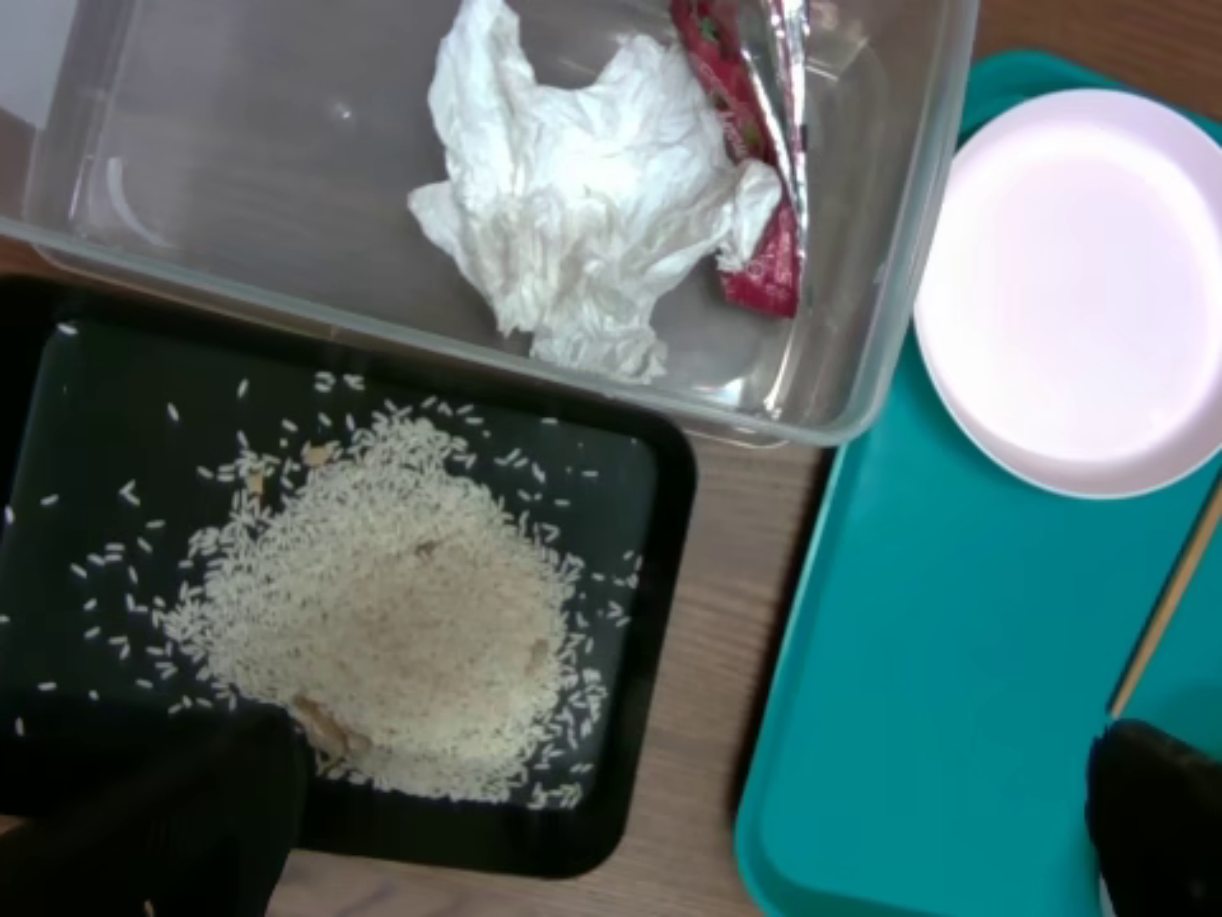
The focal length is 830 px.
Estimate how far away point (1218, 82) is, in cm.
41.1
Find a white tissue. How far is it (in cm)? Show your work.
Location: (591, 194)
Opposite edges: (445, 161), (757, 239)
Apparent size = √((757 − 445)² + (239 − 161)²) = 322 px
Actual size ≈ 12.5 cm
Distance from the camera = focal length × actual size / apparent size = 830 × 12.5 / 322 = 32.2 cm
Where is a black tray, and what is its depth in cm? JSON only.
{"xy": [44, 424], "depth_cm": 32.0}
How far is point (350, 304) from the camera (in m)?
0.339
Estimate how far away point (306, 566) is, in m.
0.338
